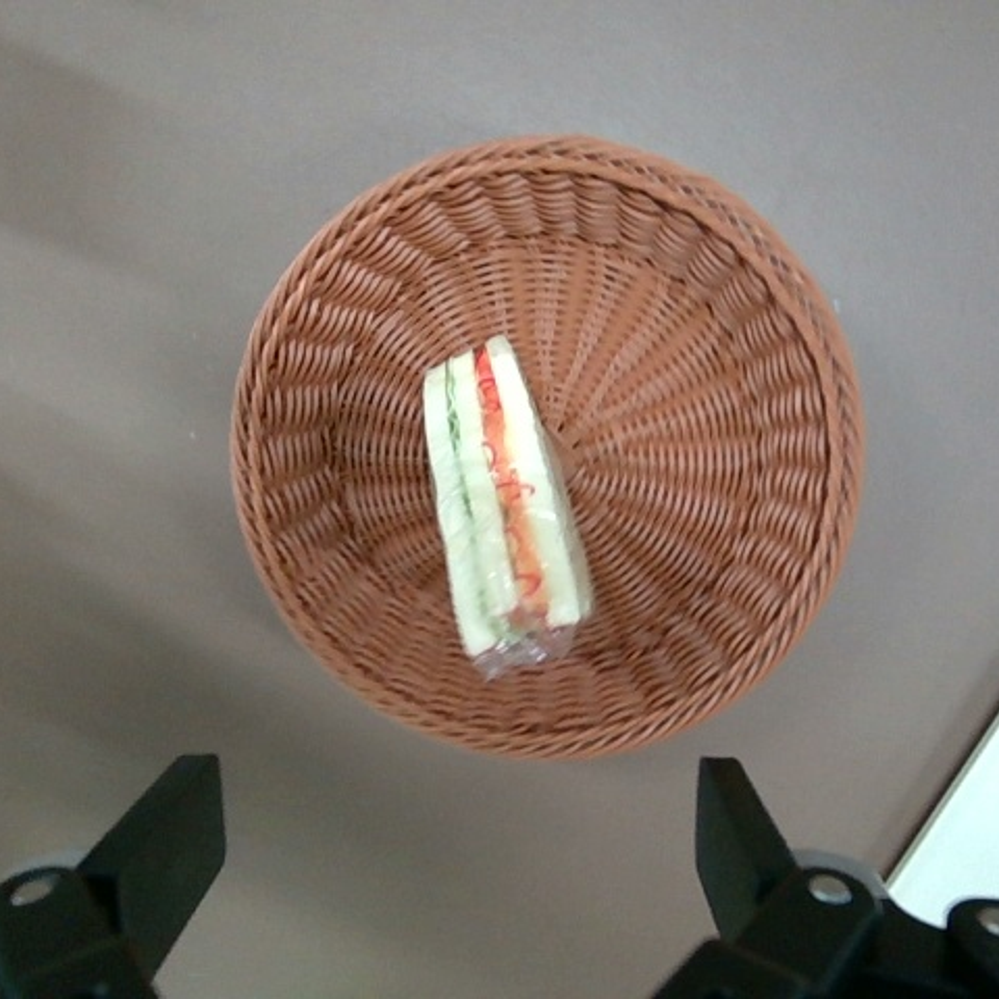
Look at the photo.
**Question:** the basket located at column 729, row 373 how wide
**Answer:** About 29.0 centimeters.

**Question:** From where this photo was taken, how far away is the basket located at column 729, row 373?
**Answer:** Around 39.9 centimeters.

**Question:** distance camera the sandwich located at column 506, row 508
**Answer:** It's roughly 33.4 centimeters from the lens.

